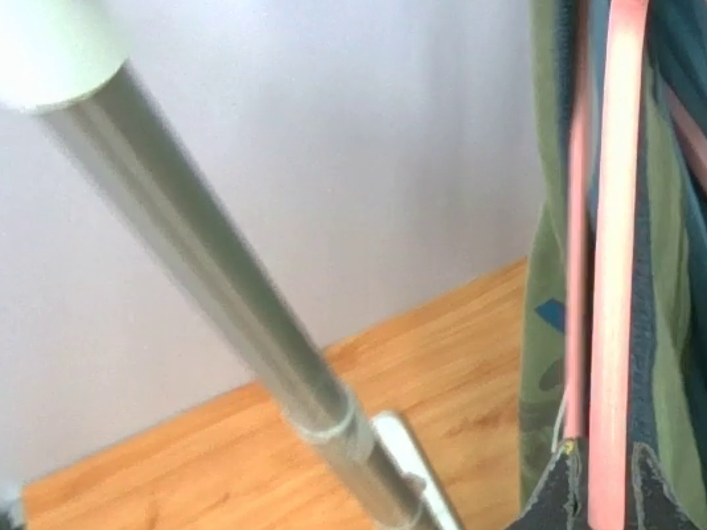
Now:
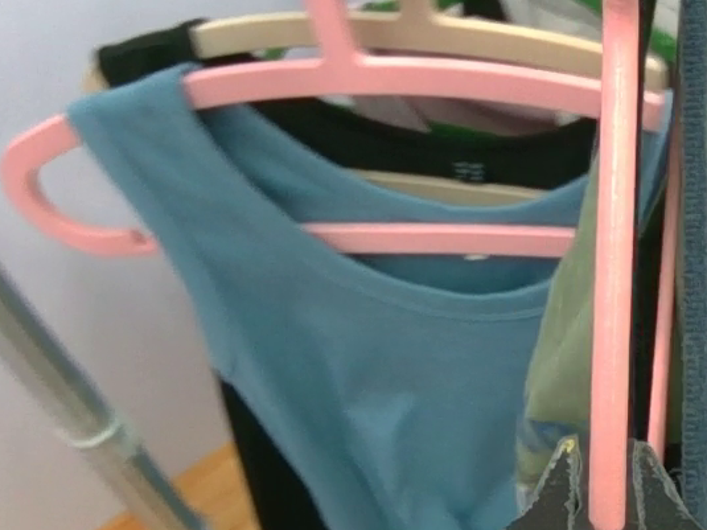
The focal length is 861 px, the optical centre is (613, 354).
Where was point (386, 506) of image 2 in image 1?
hidden
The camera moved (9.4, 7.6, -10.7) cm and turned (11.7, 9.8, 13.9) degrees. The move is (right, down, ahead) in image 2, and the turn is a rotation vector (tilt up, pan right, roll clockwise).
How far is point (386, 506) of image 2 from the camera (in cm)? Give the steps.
Same point in image 1: hidden, so can't triangulate
Depth by eye ≈ 59.5 cm
